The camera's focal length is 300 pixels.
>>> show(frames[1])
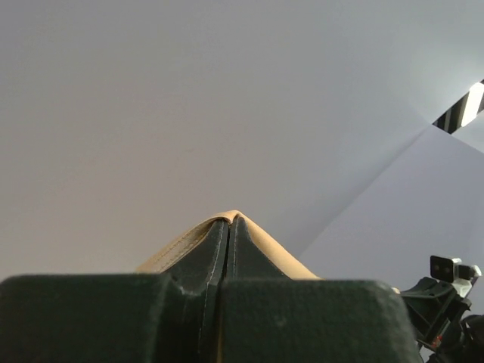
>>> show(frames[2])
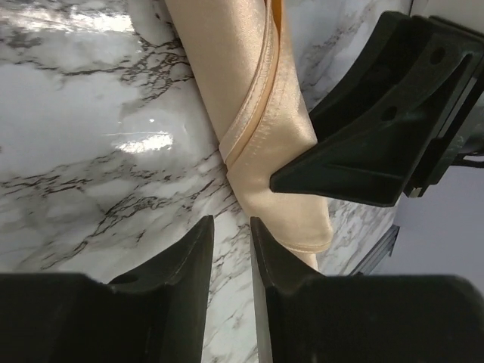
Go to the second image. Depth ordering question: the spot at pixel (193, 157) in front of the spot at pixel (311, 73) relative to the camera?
Yes
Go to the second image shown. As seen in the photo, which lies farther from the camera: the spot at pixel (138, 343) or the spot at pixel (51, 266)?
The spot at pixel (51, 266)
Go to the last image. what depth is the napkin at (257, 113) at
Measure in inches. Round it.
6 inches
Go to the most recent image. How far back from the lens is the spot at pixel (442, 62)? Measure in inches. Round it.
5 inches
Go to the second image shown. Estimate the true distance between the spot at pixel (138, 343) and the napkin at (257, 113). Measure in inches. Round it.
5 inches
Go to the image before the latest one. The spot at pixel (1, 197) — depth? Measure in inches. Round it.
13 inches
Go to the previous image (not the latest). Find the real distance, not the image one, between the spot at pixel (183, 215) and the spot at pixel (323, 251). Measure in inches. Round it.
24 inches
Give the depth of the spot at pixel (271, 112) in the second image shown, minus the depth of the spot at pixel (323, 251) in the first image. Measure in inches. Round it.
-33 inches
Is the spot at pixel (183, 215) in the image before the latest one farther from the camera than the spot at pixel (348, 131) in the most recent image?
Yes
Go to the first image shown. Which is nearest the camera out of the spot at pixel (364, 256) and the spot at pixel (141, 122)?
The spot at pixel (141, 122)
